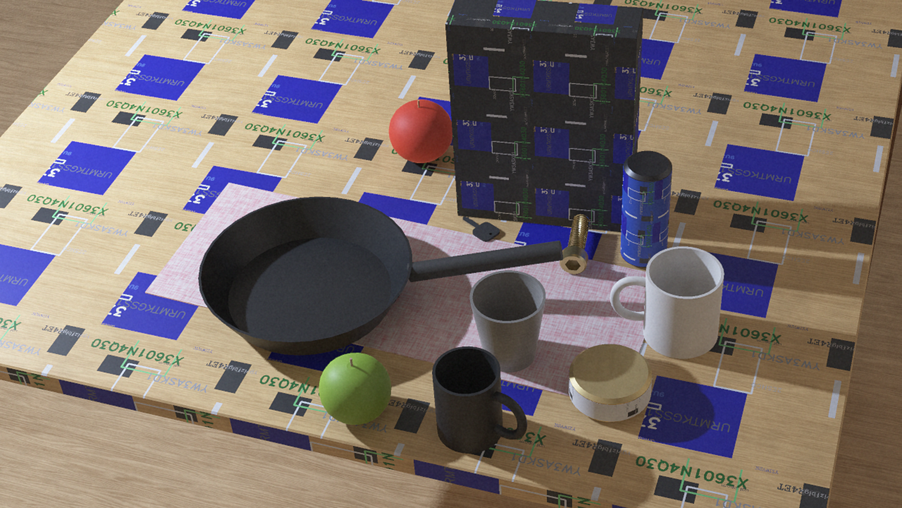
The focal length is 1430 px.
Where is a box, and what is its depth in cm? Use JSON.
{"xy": [543, 109], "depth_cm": 158.8}
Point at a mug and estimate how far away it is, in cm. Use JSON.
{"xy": [674, 314], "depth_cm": 148.6}
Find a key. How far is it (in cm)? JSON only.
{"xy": [483, 230], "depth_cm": 169.3}
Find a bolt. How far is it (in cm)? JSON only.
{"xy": [576, 246], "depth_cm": 162.2}
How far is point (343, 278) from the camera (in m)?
1.643
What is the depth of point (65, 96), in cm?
195.2
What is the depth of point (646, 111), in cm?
185.6
